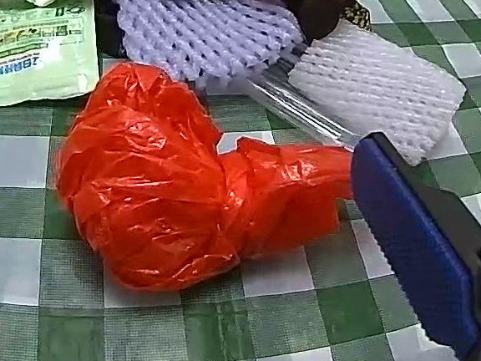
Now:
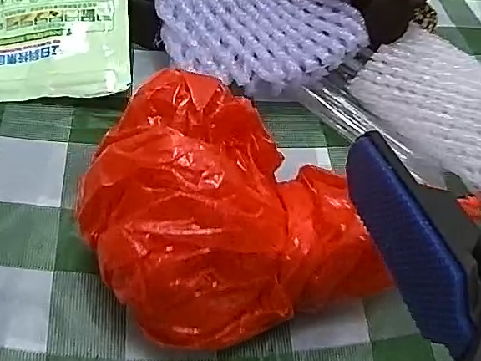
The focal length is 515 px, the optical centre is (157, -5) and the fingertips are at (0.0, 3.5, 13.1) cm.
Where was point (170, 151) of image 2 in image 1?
[123, 123]
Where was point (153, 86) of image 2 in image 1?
[110, 76]
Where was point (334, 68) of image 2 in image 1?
[273, 62]
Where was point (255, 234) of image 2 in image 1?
[196, 187]
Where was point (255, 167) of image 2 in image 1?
[195, 137]
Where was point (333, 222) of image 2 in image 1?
[263, 179]
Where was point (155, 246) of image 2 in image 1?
[116, 198]
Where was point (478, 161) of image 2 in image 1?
[405, 134]
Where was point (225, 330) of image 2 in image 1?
[180, 270]
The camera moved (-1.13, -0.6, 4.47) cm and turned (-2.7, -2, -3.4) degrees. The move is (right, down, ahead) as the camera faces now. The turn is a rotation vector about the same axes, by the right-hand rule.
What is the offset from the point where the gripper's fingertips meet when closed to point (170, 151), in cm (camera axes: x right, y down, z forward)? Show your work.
Same point in image 1: (123, 123)
Lens distortion: small
Corrected for the turn = (123, 123) rotated by (2.7, 2, 3.4) degrees = (135, 96)
Disparity in y = 96 - 151 = -55 px
Pixels from centre = 96 - (-5) = 101 px
Depth = (focal length * move down - pixels from centre * move ahead) / disparity = (515 * (-0.6) - 101 * 4.47) / (-55) = (-309 - 451.47) / (-55) = -760.47 / (-55) = 13.8 cm
Right of the camera = (x - centre x) * depth / focal length = (170 - 157) * 13.8 / 515 = 0.3 cm
Down from the camera = (y - centre y) * depth / focal length = (151 - (-5)) * 13.8 / 515 = 4.2 cm
Offset = (right, down, depth) - fingertips = (0.3, 4.2, 13.8) - (0.0, 3.5, 13.1) = (0.3, 0.7, 0.7) cm
If I closed now, would that point be between the fingertips? maybe
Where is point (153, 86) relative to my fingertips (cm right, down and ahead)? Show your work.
Same point in image 1: (110, 76)
Lens distortion: small
Corrected for the turn = (110, 76) rotated by (2.7, 2, 3.4) degrees = (124, 49)
Disparity in y = 49 - 86 = -37 px
Pixels from centre = 49 - (-5) = 54 px
Depth = (focal length * move down - pixels from centre * move ahead) / disparity = (515 * (-0.6) - 54 * 4.47) / (-37) = (-309 - 241.38) / (-37) = -550.38 / (-37) = 14.9 cm
Right of the camera = (x - centre x) * depth / focal length = (153 - 157) * 14.9 / 515 = -0.1 cm
Down from the camera = (y - centre y) * depth / focal length = (86 - (-5)) * 14.9 / 515 = 2.6 cm
Offset = (right, down, depth) - fingertips = (-0.1, 2.6, 14.9) - (0.0, 3.5, 13.1) = (-0.1, -0.9, 1.8) cm
If I closed now, would that point be between the fingertips? no
